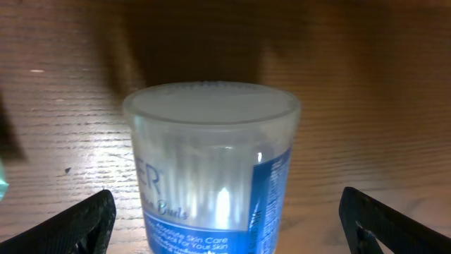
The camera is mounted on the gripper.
The white container near column 229, row 175: nearer than 30 millimetres to the end effector's fingertips? Return a boolean. Answer: true
